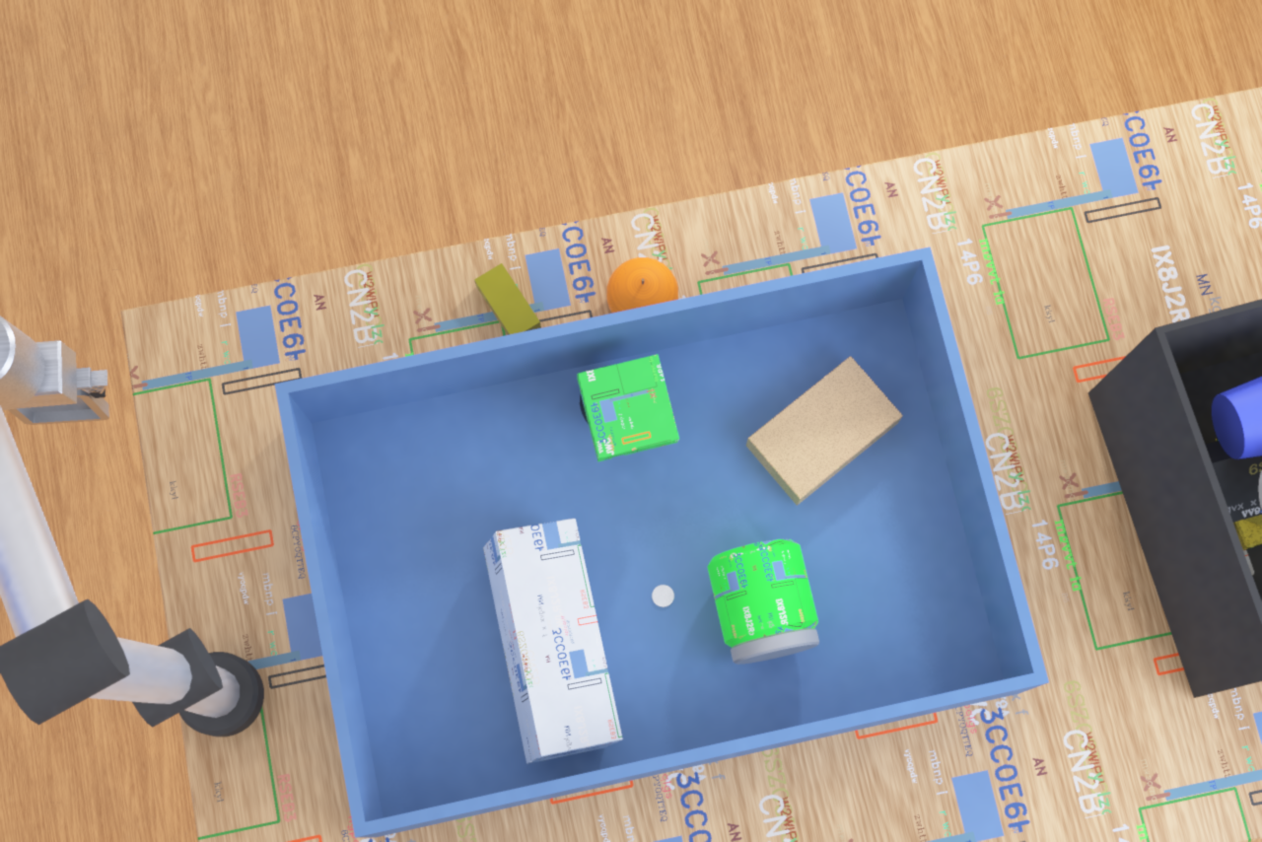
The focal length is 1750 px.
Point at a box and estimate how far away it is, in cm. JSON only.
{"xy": [823, 430], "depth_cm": 162.7}
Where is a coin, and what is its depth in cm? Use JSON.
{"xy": [663, 596], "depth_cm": 162.2}
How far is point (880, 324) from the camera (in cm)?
168.5
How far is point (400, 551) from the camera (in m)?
1.63
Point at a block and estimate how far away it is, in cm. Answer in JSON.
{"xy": [507, 301], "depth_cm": 167.0}
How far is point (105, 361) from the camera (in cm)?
249.4
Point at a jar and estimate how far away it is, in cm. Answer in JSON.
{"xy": [764, 600], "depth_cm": 153.7}
